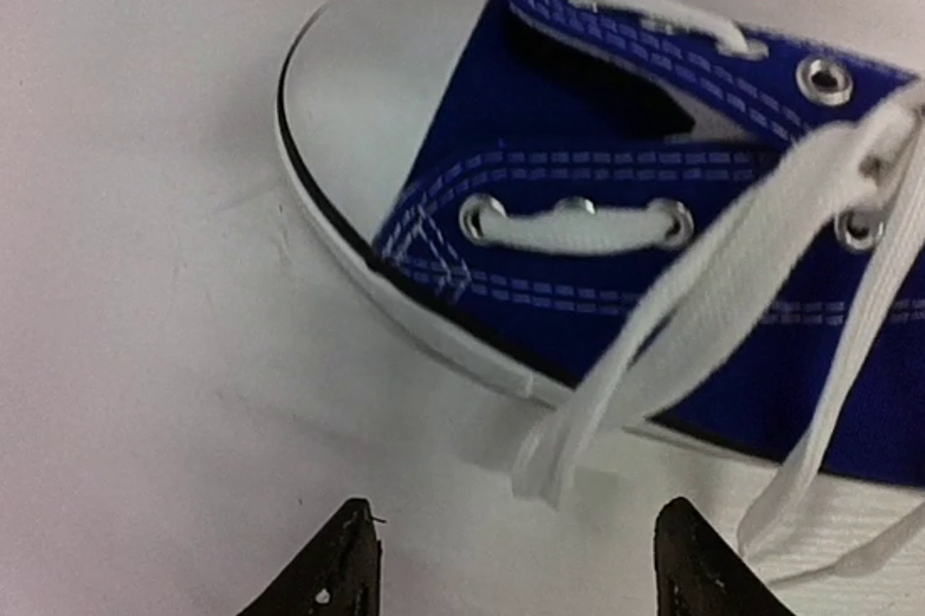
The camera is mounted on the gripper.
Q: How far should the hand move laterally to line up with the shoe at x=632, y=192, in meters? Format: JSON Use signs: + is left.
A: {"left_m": -0.019}
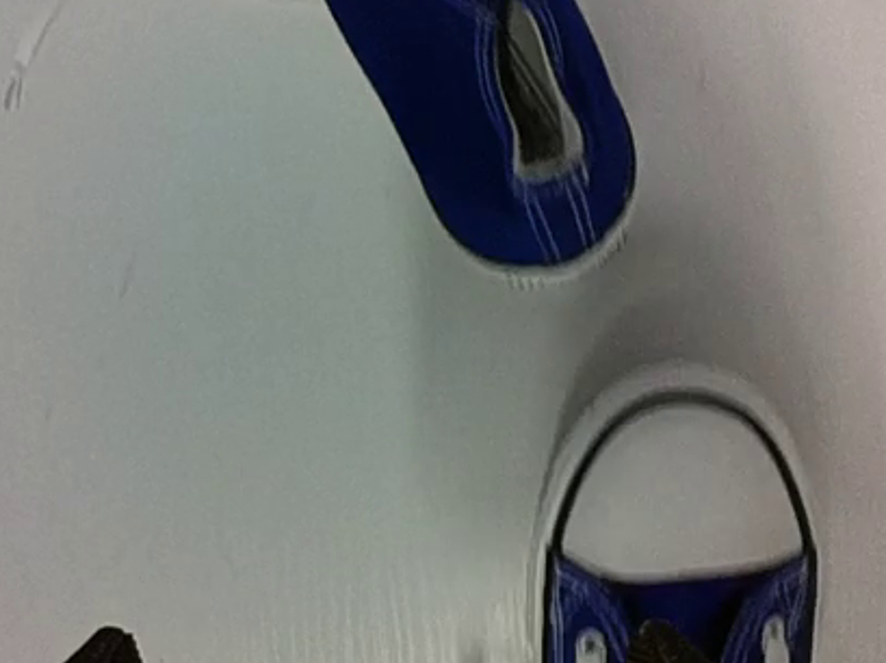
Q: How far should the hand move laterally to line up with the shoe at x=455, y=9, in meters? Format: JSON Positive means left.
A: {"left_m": -0.020}
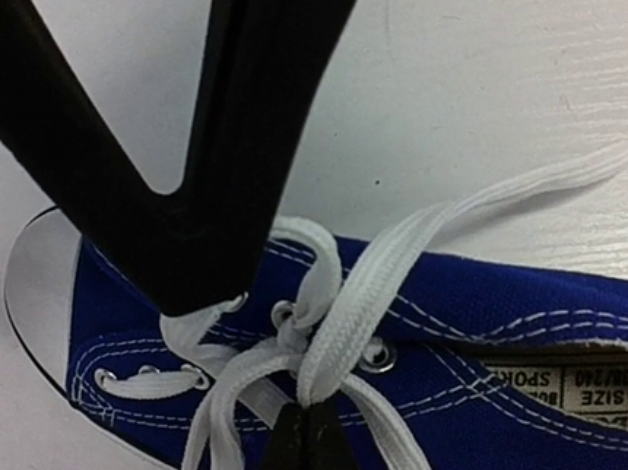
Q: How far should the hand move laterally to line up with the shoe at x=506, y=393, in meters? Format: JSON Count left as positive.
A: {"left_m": -0.042}
